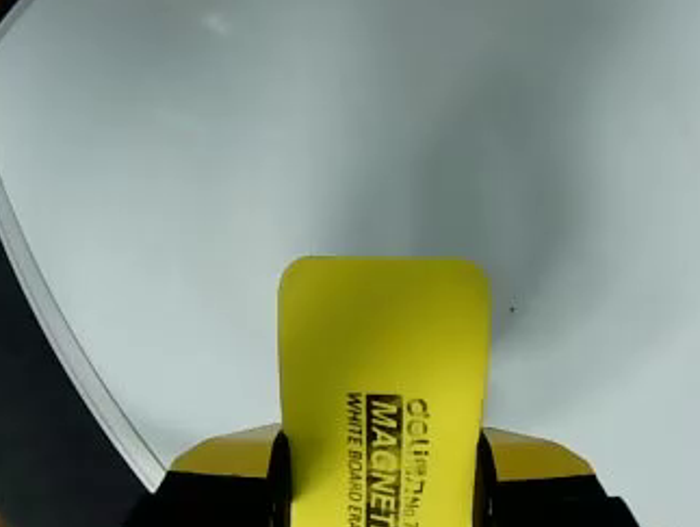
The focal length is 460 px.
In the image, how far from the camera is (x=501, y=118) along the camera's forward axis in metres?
0.16

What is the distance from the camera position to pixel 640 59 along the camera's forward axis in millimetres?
147

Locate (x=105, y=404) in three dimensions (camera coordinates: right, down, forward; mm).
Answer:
(-114, 66, 184)

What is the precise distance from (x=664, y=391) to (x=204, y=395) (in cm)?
18.7

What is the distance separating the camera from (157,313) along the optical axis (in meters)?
0.18

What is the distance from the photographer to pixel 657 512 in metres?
0.15

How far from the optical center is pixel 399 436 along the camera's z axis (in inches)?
3.61

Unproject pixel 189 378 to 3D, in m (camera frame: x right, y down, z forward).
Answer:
(-0.066, 0.048, 0.177)

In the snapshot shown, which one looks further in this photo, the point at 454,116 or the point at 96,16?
the point at 96,16

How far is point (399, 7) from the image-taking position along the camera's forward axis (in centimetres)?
16.2

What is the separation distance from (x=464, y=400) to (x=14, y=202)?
0.768 ft

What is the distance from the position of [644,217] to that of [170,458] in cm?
22.2

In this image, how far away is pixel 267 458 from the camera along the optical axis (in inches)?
3.30

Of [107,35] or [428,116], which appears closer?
[428,116]

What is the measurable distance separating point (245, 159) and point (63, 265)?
106 mm

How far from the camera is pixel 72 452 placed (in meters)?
0.19

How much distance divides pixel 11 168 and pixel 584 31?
28.5cm

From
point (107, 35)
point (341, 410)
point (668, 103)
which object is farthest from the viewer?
point (107, 35)

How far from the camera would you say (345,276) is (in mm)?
96

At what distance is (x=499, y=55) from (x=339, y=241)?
0.10 metres

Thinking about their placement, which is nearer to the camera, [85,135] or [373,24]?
[373,24]

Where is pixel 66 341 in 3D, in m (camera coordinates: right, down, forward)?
(-0.136, 0.039, 0.187)

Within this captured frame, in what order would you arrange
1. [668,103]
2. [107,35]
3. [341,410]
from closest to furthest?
[341,410]
[668,103]
[107,35]
